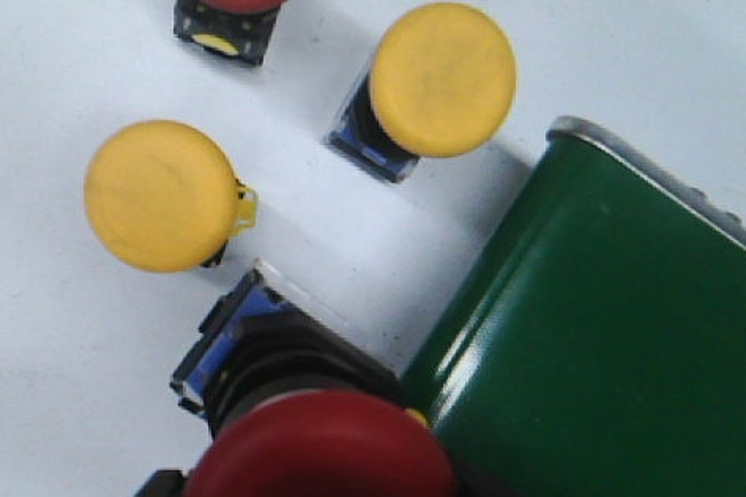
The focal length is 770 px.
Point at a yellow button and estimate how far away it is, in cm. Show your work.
Pixel: (443, 67)
Endpoints: (369, 80), (514, 80)
Size in pixels = 514 - 369 = 145 px
True size ≈ 3.7 cm
Distance = focal length × true size / size in pixels = 770 × 3.7 / 145 = 19.6 cm
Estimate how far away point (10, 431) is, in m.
0.27
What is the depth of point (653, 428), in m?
0.23
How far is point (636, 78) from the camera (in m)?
0.28
